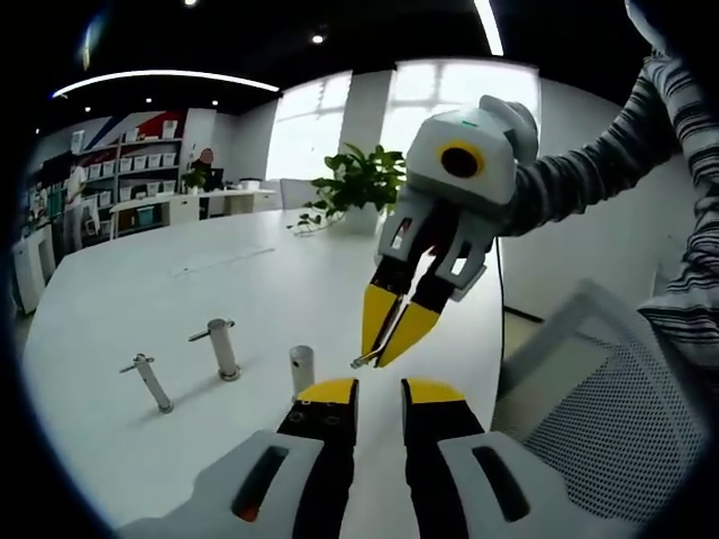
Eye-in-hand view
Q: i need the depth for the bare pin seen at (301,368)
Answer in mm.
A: Roughly 169 millimetres.
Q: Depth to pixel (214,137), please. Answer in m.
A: Roughly 3.709 metres.
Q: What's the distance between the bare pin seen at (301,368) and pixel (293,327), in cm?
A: Roughly 14.8 centimetres.
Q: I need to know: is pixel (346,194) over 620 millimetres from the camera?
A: Yes.
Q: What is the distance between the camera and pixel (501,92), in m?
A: Roughly 1.718 metres.
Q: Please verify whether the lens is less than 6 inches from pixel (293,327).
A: No.
